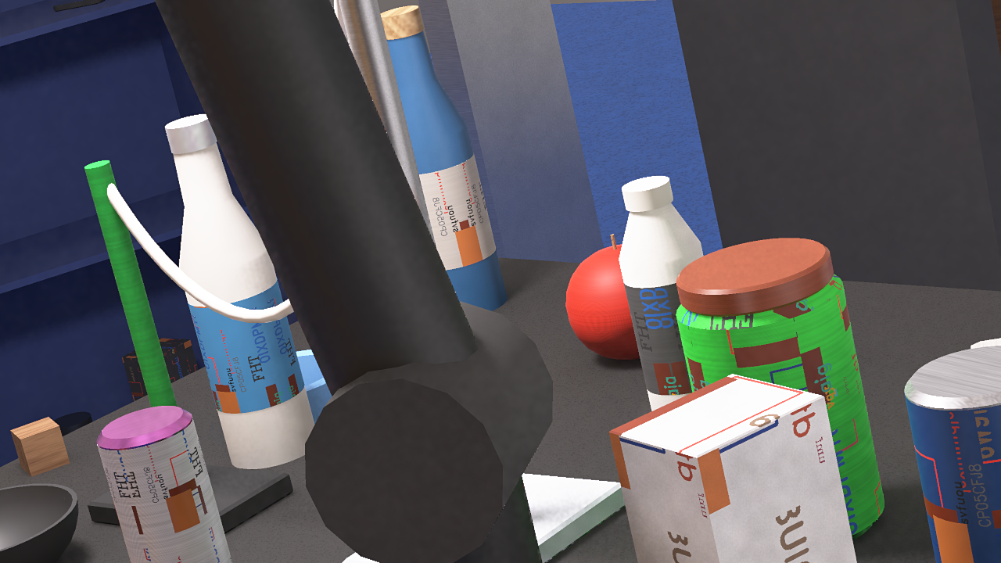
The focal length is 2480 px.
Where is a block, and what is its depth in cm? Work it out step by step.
Location: (40, 446)
Edges: (32, 422), (48, 470)
Span in the image = sqrt((48 - 32)^2 + (470 - 422)^2) = 51 px
True span: about 3.6 cm
Distance = focal length * true span / span in the image = 2480 * 3.6 / 51 = 175.1 cm
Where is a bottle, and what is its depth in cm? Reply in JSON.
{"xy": [654, 284], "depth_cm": 152.4}
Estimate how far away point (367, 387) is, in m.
1.111
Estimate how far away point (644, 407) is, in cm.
158.0
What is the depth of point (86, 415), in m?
3.518
